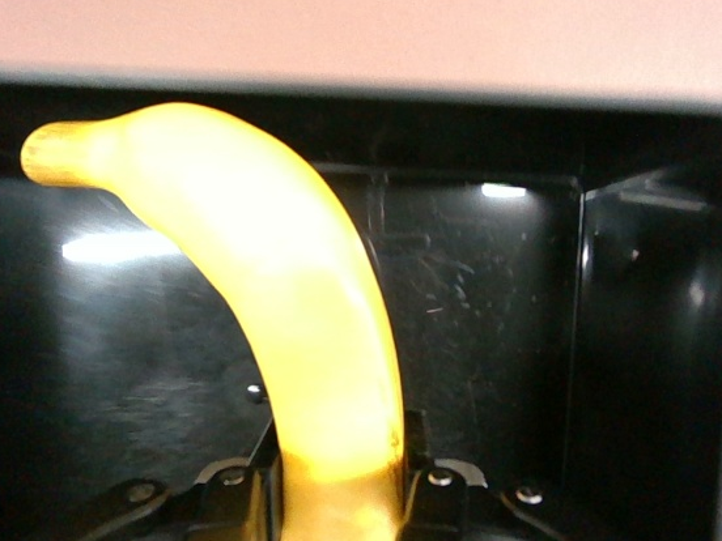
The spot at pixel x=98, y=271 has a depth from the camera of 245 millimetres.
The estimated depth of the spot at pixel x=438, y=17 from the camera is 230 millimetres.
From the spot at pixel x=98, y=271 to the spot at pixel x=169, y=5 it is 126 millimetres.
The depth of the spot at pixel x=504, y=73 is 229 millimetres.
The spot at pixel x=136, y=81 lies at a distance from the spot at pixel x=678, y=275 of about 181 millimetres.
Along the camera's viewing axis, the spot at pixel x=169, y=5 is 226 millimetres out.
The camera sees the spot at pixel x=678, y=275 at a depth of 167 millimetres.
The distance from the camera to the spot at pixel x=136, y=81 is 142 millimetres.
